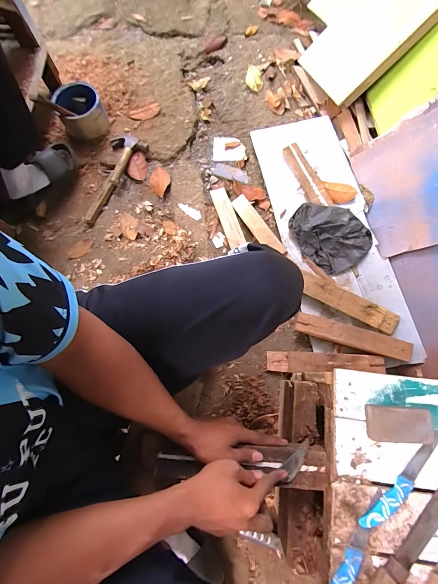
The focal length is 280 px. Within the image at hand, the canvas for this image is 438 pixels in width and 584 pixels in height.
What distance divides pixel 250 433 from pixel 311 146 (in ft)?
3.065

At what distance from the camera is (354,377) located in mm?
483

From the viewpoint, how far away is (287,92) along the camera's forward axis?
1077mm

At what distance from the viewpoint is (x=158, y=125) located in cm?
104.5

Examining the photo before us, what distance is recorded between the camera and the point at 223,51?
1147 millimetres

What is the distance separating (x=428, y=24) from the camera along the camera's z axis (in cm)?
81.1

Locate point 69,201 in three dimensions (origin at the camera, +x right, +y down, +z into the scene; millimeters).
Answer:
(-527, -322, 986)

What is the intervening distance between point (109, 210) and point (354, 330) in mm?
876

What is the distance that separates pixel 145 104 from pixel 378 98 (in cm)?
83.9

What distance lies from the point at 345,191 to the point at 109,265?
0.801 meters

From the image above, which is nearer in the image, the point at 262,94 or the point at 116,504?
the point at 116,504

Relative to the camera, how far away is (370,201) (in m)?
0.896

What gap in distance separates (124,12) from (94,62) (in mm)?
366

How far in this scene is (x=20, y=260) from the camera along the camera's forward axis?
0.826 ft

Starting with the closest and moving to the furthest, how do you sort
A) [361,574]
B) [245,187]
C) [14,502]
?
[14,502] → [361,574] → [245,187]

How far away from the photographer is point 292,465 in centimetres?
48.4

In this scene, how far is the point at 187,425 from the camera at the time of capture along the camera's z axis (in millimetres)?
449

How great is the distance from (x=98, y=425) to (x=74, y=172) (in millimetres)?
865

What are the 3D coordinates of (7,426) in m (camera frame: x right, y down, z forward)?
(-0.197, 0.124, 0.270)

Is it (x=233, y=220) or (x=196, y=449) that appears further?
(x=233, y=220)

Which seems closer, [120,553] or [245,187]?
[120,553]

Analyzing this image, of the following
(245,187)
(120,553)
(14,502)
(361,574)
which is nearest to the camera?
(14,502)

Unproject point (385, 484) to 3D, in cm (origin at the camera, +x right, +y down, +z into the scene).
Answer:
(25.3, 29.2, 44.8)
